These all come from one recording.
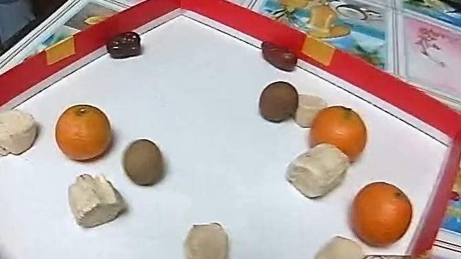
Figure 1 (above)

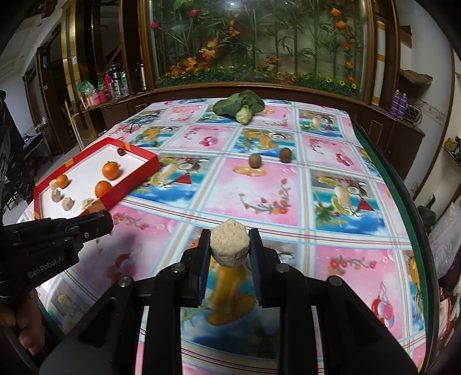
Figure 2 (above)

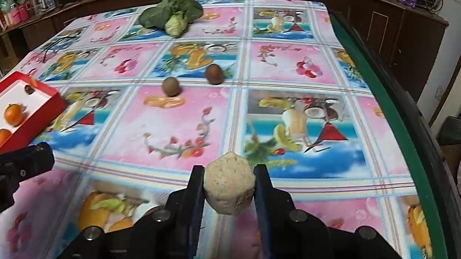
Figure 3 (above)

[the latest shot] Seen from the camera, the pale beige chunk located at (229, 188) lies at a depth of 4in.
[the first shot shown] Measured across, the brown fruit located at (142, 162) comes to 1in.
